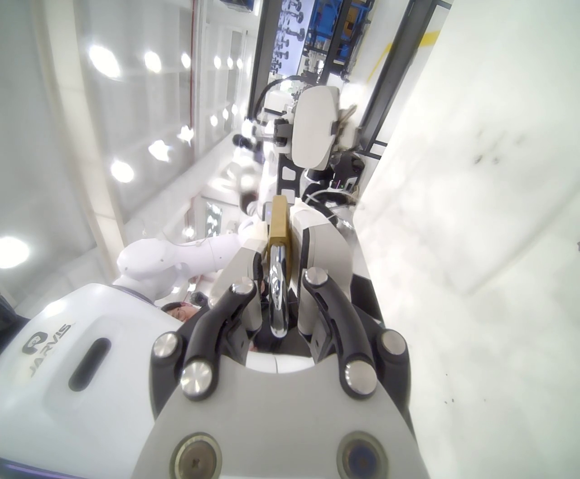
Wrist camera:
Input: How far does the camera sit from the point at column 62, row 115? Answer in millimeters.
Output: 2318 millimeters
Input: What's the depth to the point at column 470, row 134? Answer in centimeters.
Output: 25.5 centimeters
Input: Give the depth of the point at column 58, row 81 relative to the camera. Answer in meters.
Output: 2.145 meters
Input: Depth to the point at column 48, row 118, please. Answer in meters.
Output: 2.214 meters
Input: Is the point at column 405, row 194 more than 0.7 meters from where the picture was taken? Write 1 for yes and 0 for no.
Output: 0
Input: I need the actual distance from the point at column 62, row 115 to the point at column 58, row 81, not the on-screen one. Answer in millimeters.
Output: 355 millimeters
